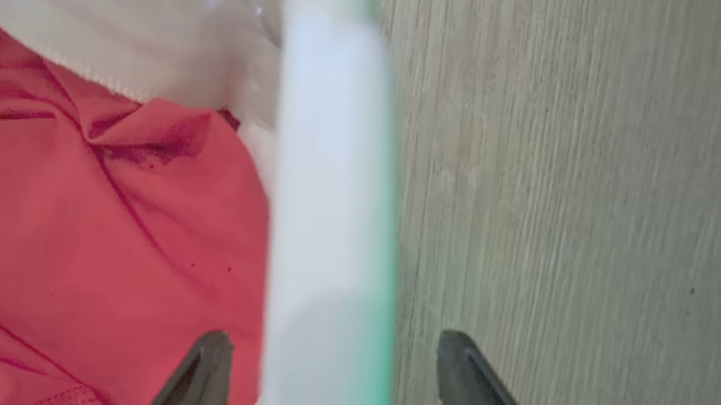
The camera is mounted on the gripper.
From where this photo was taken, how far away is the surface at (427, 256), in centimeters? roughly 24.0 cm
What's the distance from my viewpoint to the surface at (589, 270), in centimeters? roughly 23.4 cm
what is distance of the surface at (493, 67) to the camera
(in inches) roughly 8.9 in
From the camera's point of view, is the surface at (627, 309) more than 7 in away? yes
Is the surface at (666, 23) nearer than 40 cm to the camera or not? yes
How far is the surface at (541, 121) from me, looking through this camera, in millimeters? roughly 227 mm
